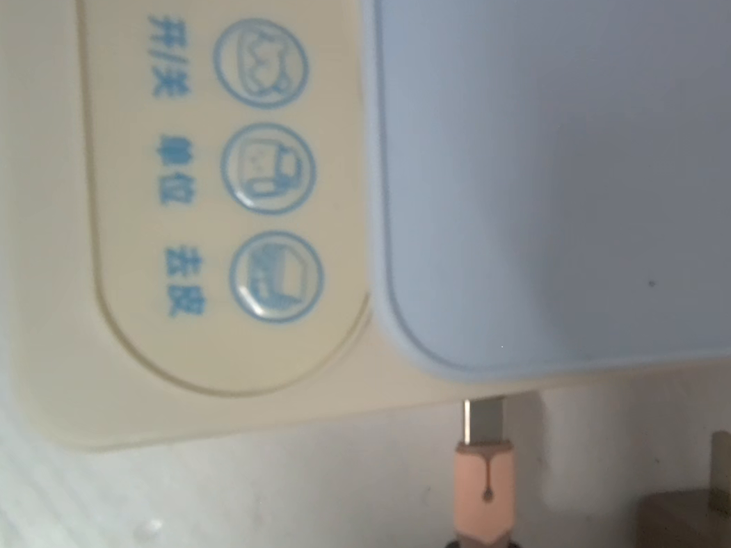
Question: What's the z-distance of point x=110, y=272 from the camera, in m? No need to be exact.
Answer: 0.07 m

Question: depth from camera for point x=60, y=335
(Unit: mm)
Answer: 74 mm

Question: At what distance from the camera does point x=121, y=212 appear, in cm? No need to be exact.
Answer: 7 cm

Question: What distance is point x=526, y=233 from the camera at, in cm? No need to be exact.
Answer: 6 cm

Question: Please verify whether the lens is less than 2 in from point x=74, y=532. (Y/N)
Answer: N

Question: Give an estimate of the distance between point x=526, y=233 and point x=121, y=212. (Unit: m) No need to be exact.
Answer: 0.06 m

